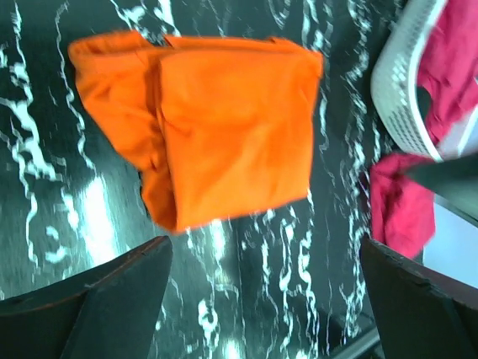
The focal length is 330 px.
Edge to edge, the orange cloth at (208, 114) spans 23.6 cm.
In this photo, of the magenta cloth at (459, 50) and the orange cloth at (208, 114), the one closer to the camera is the orange cloth.
The vector from the magenta cloth at (459, 50) to the orange cloth at (208, 114) has a length of 45.8 cm.
